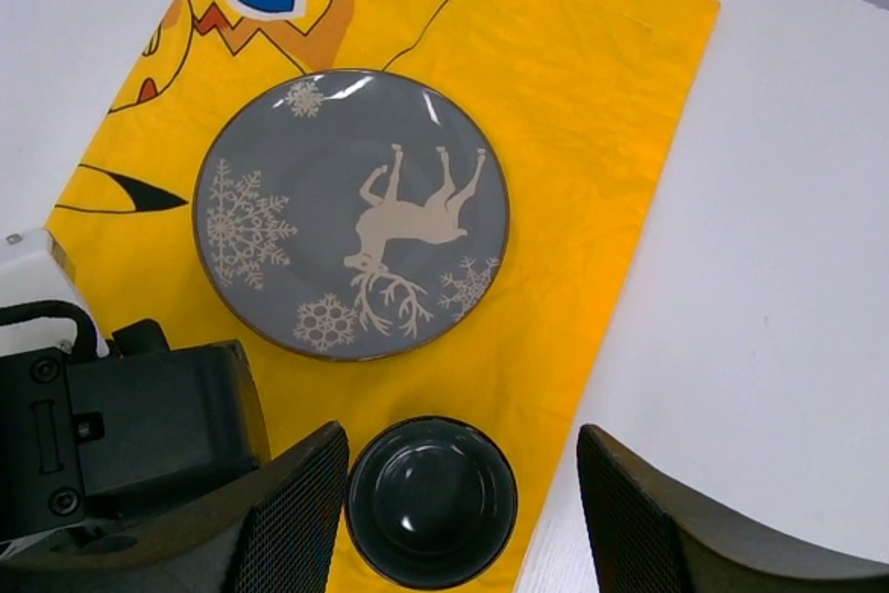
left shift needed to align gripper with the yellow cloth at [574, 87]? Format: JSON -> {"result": false}
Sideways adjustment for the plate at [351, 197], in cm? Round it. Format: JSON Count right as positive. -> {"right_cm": -8}
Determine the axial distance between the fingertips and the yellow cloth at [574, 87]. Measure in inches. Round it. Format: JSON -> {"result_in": 15}
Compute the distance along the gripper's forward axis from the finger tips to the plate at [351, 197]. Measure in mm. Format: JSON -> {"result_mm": 276}
